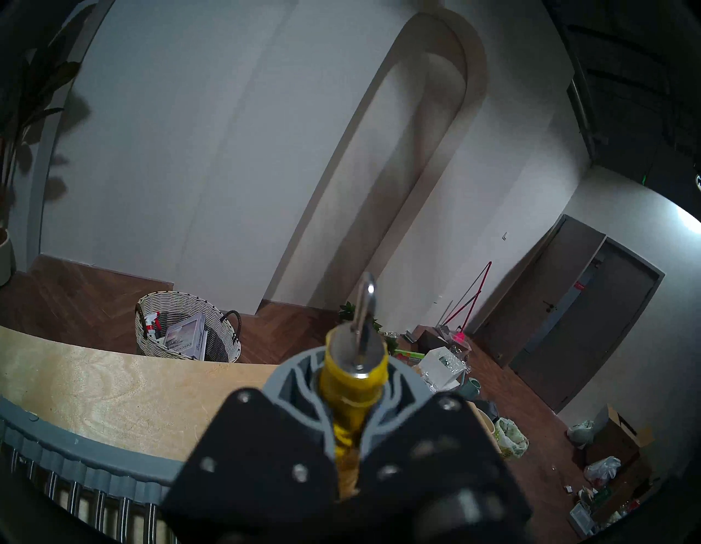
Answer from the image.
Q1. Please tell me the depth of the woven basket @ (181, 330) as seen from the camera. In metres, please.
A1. 0.98 m

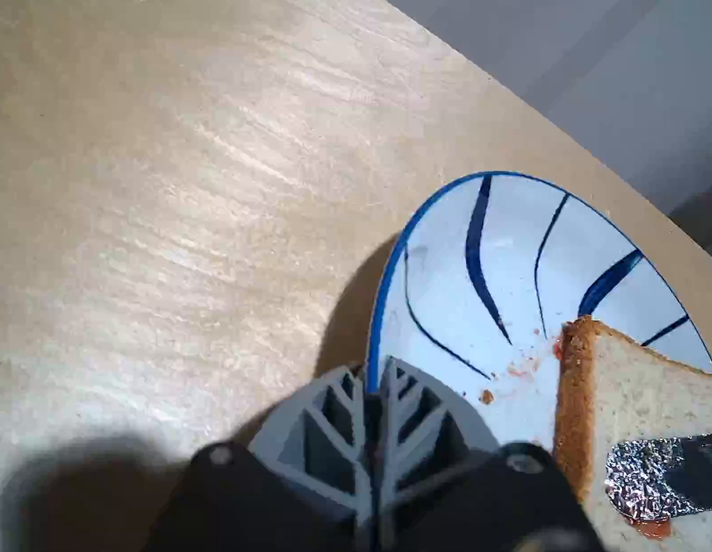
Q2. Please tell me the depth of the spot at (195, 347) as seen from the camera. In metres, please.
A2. 0.12 m

